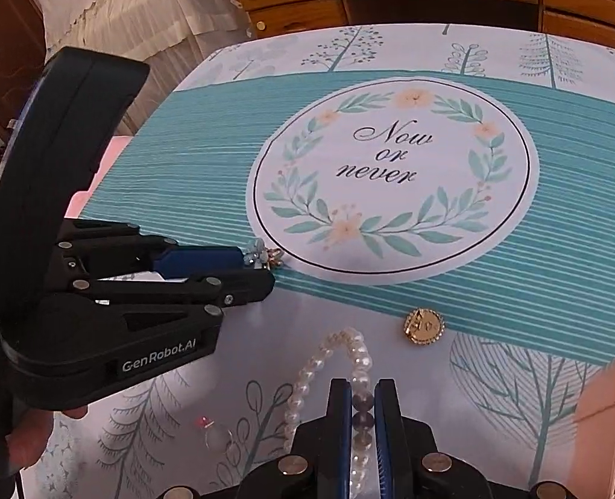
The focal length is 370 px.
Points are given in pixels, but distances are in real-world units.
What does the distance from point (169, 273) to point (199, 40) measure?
1116mm

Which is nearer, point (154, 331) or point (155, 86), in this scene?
point (154, 331)

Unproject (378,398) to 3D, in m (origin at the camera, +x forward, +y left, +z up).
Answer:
(0.104, -0.021, -0.045)

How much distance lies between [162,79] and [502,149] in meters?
1.413

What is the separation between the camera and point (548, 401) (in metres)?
0.128

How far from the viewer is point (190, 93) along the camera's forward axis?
1.414 ft

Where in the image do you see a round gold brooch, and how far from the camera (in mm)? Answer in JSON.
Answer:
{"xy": [425, 325], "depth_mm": 165}

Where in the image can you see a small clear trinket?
(217,431)

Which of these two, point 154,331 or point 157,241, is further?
point 157,241

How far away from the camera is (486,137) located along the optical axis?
227 mm

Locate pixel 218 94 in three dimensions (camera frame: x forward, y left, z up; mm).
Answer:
(394, 106, 180)

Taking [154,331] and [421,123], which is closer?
[154,331]

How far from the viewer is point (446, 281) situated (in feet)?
0.587

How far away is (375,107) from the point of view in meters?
0.282

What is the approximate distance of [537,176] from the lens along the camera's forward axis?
19.6 centimetres

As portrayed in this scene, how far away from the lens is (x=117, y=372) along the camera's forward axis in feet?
0.331

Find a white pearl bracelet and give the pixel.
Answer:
(304, 376)

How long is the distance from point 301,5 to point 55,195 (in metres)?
1.055

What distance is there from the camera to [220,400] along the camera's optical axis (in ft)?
0.608

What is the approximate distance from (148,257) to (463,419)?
0.176 metres
